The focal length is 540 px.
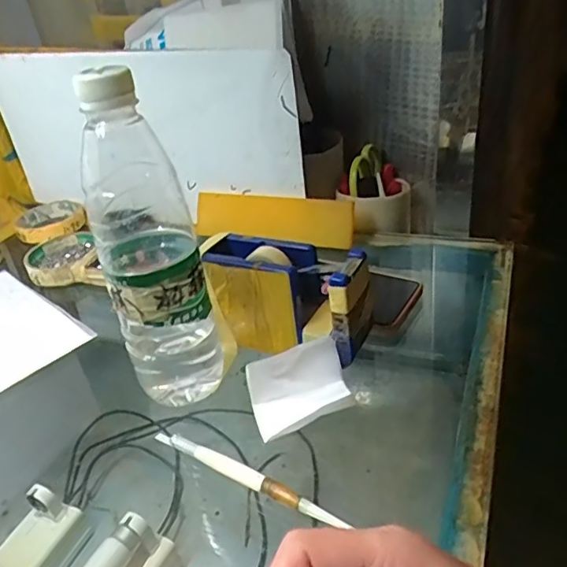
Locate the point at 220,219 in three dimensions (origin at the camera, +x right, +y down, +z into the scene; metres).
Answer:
(-0.074, -0.075, 0.632)

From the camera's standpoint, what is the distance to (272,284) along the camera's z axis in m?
0.389

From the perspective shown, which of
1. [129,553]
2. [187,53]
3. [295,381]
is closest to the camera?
[295,381]

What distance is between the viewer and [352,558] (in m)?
0.199

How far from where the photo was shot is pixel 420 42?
56.2 centimetres

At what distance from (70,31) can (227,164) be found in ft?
1.355

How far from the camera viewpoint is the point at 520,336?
1422 millimetres

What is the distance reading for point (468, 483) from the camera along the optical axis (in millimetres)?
314

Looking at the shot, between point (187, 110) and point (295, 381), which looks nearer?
point (295, 381)

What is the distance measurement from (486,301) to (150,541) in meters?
0.346

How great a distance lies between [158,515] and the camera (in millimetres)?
518

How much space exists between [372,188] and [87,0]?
0.512 meters

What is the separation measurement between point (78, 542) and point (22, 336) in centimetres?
20.1

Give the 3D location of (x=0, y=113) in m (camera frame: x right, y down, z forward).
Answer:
(-0.372, -0.224, 0.706)

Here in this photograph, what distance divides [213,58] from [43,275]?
28.7cm

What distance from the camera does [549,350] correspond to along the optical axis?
139.9 cm

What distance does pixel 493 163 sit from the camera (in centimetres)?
72.3

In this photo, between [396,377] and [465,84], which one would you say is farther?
[396,377]

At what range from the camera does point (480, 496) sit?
1.002 feet

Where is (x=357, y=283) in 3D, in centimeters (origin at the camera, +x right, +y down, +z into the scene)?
(5.2, 0.0, 37.8)

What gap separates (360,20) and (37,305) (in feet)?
1.515

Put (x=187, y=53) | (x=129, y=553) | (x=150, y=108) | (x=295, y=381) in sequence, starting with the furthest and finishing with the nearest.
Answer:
(x=150, y=108), (x=187, y=53), (x=129, y=553), (x=295, y=381)
